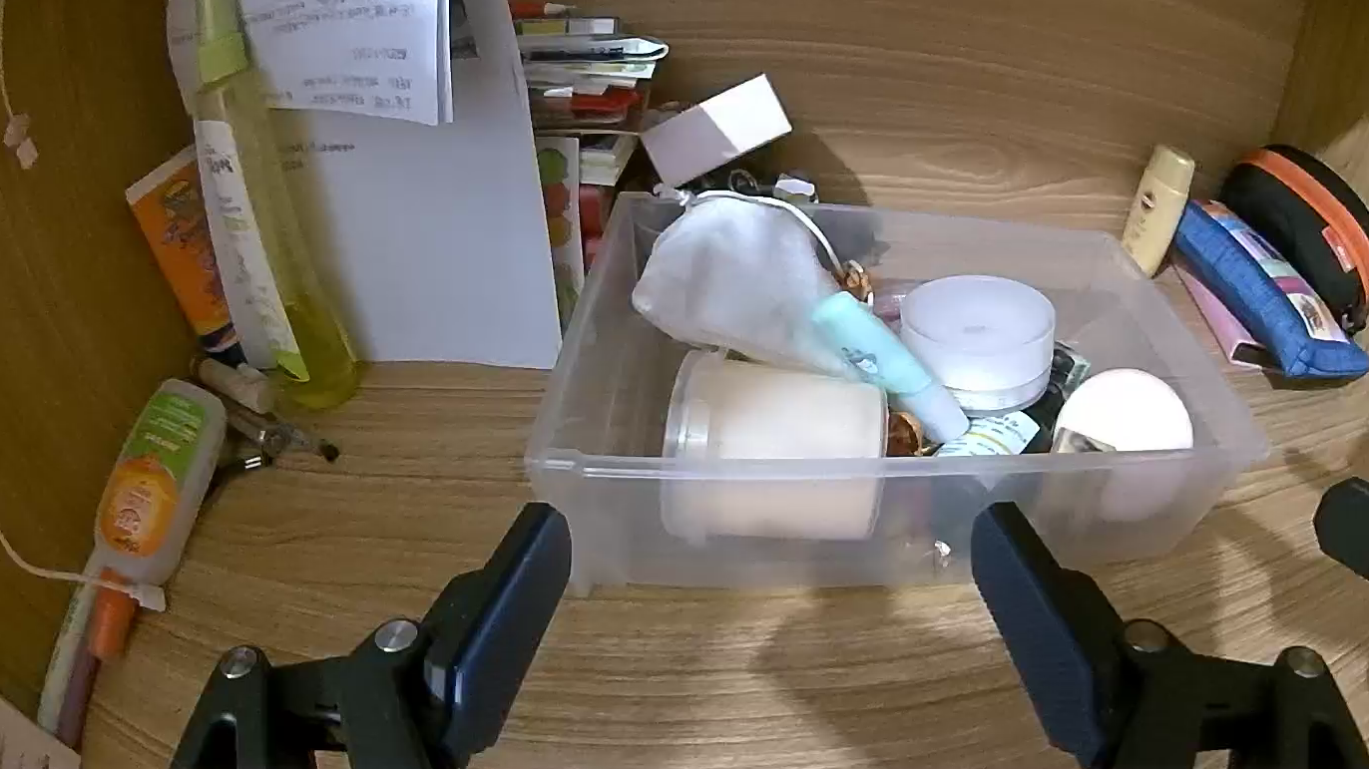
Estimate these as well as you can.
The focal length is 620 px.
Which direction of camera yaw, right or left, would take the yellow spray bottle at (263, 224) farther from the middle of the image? right
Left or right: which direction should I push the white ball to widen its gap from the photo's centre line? right
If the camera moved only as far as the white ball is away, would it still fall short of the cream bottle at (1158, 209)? yes
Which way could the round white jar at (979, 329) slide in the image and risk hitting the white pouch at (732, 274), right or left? left
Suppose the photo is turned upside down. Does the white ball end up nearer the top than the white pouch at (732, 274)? yes
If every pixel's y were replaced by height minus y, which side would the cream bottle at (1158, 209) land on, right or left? right
